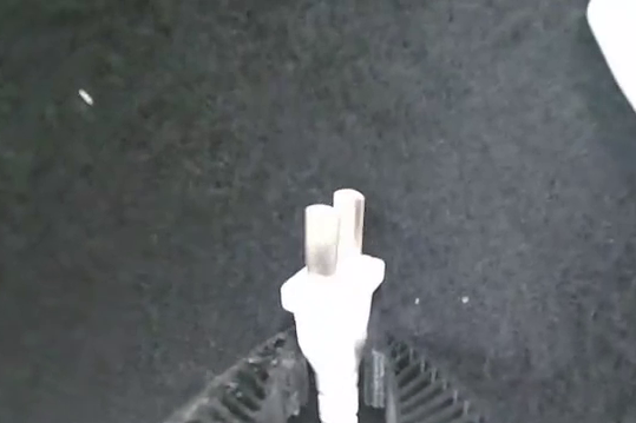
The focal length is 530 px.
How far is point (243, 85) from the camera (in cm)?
10.8
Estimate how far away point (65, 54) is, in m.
0.10
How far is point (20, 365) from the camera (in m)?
0.12
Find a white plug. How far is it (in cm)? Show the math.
Position in the image: (333, 301)
Opposite edges: (282, 304), (368, 320)
Apparent size = sqrt((368 - 282)^2 + (320 - 304)^2) = 87 px
Real size: about 1.9 cm
Depth = focal length * real size / apparent size = 530 * 1.9 / 87 = 11.6 cm
